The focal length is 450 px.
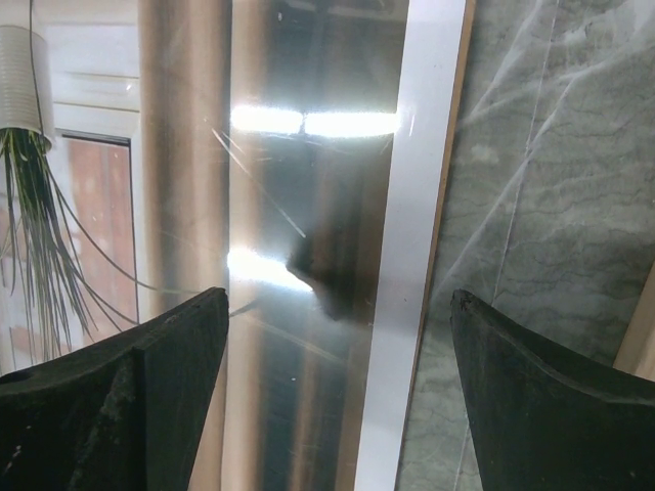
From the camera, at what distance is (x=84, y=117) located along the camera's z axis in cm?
20.4

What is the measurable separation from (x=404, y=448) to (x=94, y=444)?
130 millimetres

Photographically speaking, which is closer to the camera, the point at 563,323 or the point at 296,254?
the point at 563,323

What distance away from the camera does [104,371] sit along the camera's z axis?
8.1 cm

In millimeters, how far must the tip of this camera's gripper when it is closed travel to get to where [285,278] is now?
35

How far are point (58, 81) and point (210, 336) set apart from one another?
0.15 meters

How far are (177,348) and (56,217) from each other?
15.8cm

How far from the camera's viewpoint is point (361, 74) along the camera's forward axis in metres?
0.15

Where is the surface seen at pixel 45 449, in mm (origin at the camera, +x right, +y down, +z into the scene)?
(-40, 29, 65)

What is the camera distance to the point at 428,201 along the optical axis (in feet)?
0.48

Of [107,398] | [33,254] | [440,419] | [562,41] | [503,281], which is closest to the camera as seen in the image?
[107,398]

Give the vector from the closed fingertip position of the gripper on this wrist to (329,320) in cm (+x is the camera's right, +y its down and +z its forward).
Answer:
(-0.3, 1.1, 2.4)

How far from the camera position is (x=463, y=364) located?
0.13 meters

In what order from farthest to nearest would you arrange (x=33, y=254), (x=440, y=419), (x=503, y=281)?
(x=33, y=254) → (x=440, y=419) → (x=503, y=281)

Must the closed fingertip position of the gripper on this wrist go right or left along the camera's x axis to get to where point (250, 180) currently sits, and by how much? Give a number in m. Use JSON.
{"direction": "left", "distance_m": 0.033}

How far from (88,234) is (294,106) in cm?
12.7

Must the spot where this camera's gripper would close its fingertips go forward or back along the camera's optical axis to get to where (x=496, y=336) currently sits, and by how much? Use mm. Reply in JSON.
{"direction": "back", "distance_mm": 52}

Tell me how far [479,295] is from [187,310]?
3.68 inches

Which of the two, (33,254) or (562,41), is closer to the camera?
(562,41)

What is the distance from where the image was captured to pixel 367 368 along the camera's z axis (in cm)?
17.0

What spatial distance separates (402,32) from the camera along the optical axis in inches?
5.45

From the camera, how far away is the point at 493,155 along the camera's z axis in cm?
13.7

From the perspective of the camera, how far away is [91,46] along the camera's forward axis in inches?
7.64

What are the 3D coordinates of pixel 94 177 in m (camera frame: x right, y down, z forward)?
(-0.107, -0.031, 0.210)

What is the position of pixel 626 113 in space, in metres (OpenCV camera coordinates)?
(0.085, -0.038, 0.120)

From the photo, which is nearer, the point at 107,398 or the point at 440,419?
the point at 107,398

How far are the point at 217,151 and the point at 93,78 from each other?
0.07 metres
